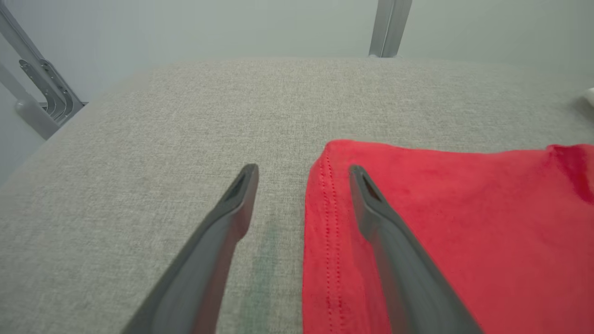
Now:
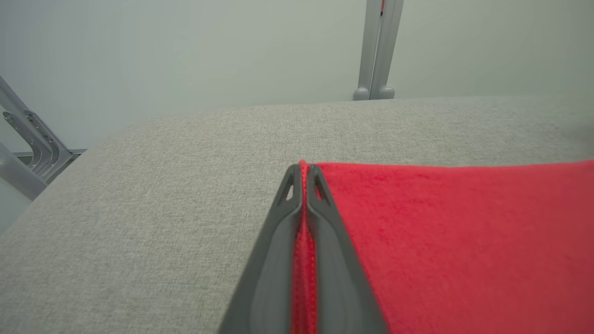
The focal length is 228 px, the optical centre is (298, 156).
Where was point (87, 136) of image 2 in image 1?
[101, 89]
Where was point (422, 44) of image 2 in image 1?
[441, 20]
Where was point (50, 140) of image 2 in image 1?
[64, 91]
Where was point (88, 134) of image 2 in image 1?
[101, 88]
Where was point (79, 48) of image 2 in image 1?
out of view
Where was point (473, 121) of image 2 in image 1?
[481, 87]
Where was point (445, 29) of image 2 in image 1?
[466, 6]
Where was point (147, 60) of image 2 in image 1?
[164, 14]
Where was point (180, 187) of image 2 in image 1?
[205, 119]
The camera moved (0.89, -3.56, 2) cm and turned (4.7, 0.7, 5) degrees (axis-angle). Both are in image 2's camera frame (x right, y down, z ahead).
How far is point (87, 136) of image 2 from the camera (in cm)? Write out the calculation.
Same point in image 1: (101, 89)
Lens distortion: too large to triangulate
Depth ~ 69.4 cm
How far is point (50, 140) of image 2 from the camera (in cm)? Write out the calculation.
Same point in image 1: (64, 91)
Lens distortion: too large to triangulate
Depth ~ 67.7 cm
